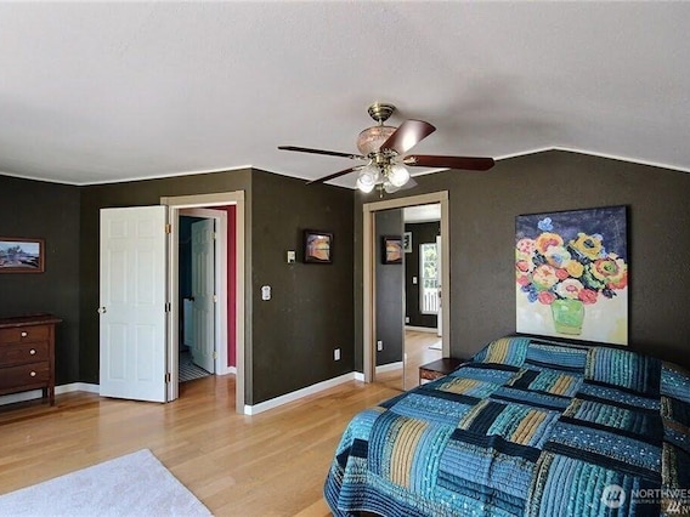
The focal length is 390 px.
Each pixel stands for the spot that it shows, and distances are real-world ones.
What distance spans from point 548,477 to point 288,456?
6.07 feet

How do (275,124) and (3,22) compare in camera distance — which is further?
(275,124)

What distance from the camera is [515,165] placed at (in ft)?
11.5

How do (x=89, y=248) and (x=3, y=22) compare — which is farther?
(x=89, y=248)

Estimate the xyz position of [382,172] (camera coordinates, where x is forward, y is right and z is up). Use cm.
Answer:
(225, 21, 50)

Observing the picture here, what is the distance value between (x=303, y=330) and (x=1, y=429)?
2739 mm

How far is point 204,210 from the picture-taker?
15.6ft

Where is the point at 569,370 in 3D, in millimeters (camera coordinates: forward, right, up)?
(2783, 1576, -792)

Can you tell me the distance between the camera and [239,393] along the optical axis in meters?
3.66

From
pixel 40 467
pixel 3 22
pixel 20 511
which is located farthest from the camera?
pixel 40 467

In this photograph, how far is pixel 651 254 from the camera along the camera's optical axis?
292 centimetres

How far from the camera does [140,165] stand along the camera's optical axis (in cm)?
360

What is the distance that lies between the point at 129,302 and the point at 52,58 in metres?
2.88

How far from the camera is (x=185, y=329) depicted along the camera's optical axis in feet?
19.6

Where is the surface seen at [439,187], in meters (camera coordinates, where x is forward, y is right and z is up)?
(3.97, 0.95, 0.72)

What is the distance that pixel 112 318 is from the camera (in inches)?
160

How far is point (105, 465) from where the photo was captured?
263 cm

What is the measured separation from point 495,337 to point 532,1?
9.57 feet

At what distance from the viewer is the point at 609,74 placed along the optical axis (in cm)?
164

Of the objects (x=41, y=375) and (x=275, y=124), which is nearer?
(x=275, y=124)

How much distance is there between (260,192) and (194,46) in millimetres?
2205

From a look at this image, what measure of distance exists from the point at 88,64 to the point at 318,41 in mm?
1080

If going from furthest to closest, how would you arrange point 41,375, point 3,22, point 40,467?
1. point 41,375
2. point 40,467
3. point 3,22
